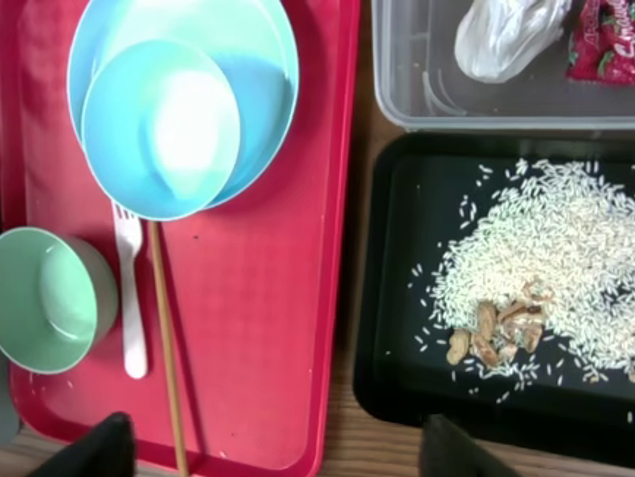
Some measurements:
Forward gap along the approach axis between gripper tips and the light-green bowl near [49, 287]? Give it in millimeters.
300
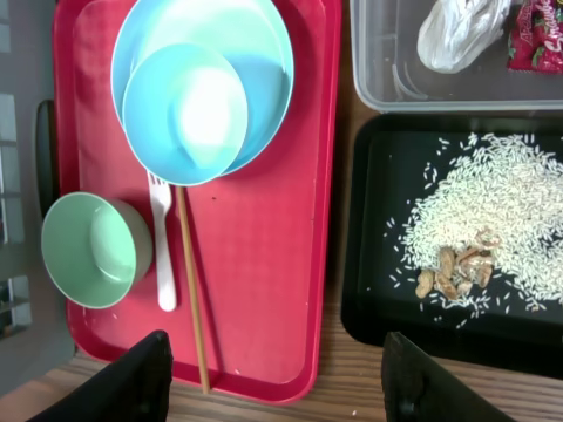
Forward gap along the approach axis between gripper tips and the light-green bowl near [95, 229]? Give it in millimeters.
301
